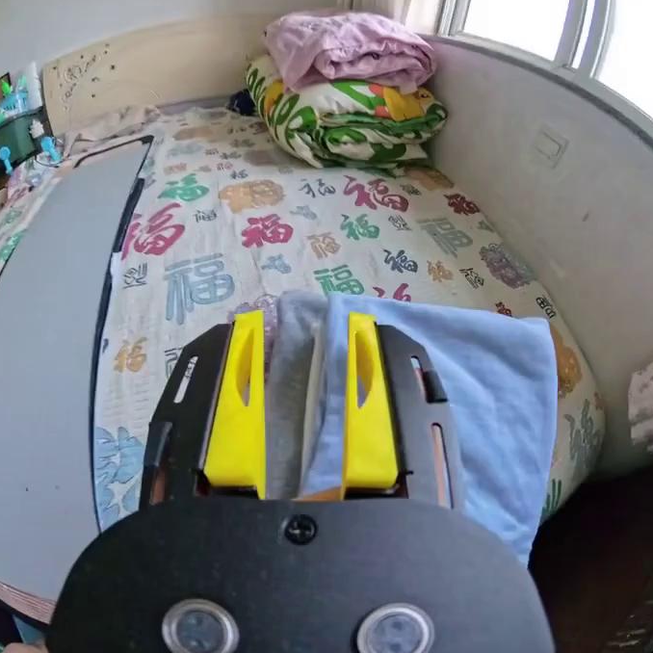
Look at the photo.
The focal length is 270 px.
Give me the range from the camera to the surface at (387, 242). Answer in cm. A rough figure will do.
83cm
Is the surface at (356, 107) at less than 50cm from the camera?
no
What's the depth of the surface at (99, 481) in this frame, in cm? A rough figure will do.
36cm
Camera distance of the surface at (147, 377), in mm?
500mm
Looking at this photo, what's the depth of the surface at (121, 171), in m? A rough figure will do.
0.96m
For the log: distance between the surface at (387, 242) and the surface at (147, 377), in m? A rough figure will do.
0.77m
